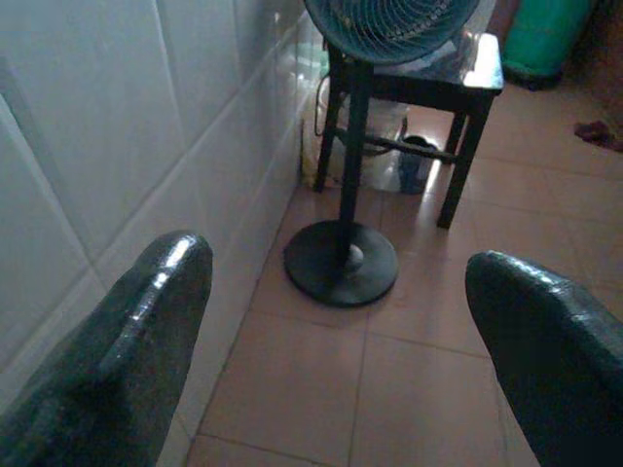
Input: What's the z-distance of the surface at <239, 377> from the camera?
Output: 80.1cm
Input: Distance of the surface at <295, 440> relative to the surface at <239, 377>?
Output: 16.1cm
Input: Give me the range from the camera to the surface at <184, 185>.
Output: 48.8cm
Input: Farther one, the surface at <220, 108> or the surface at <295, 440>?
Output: the surface at <295, 440>
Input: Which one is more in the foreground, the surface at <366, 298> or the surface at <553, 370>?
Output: the surface at <553, 370>
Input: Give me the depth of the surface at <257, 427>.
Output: 74.6cm
